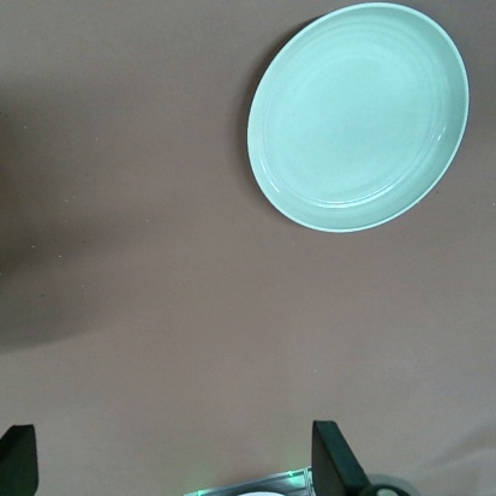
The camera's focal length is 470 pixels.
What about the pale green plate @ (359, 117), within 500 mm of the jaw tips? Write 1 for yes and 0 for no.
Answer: 1
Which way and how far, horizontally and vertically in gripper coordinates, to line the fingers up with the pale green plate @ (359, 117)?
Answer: right: 148 mm / up: 166 mm
